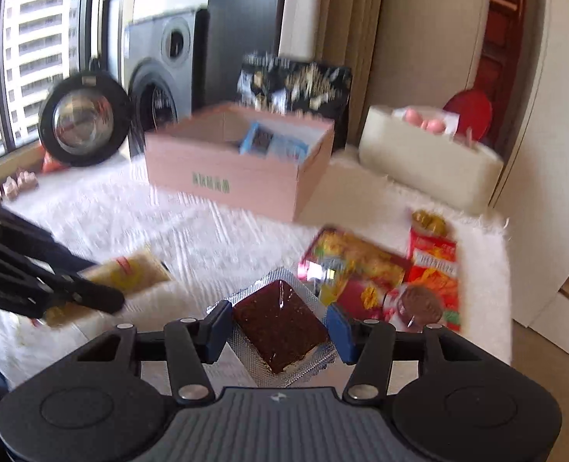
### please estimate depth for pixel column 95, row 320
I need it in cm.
approximately 17.6 cm

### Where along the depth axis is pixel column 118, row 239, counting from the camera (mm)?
approximately 256 mm

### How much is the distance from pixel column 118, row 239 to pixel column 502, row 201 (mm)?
approximately 1068 mm

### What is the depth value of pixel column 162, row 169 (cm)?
approximately 32.4 cm

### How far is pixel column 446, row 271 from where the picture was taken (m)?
approximately 0.261 m

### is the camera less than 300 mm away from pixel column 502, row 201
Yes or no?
no

